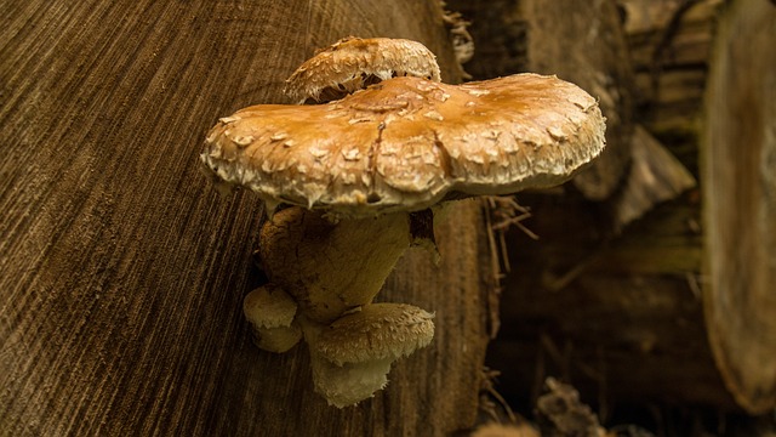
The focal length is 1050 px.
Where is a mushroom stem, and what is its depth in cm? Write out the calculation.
Location: (331, 259)
Opposite edges: (262, 264), (403, 253)
Span in the image = sqrt((403 - 262)^2 + (264 - 253)^2) = 141 px
Real span ≈ 4.6 cm
Distance from the camera = focal length * real span / span in the image = 1050 * 4.6 / 141 = 34.3 cm
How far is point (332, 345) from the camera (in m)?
0.333
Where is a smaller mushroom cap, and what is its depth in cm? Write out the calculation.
Location: (359, 67)
Opposite edges: (286, 83), (432, 52)
Span in the image = sqrt((432 - 286)^2 + (83 - 52)^2) = 149 px
Real span ≈ 4.6 cm
Distance from the camera = focal length * real span / span in the image = 1050 * 4.6 / 149 = 32.4 cm
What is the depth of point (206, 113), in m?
0.348
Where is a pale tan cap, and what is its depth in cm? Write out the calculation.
Location: (409, 143)
Opposite edges: (205, 162), (602, 125)
Span in the image = sqrt((602 - 205)^2 + (162 - 125)^2) = 399 px
Real span ≈ 10.8 cm
Distance from the camera = focal length * real span / span in the image = 1050 * 10.8 / 399 = 28.4 cm
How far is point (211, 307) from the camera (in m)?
0.344
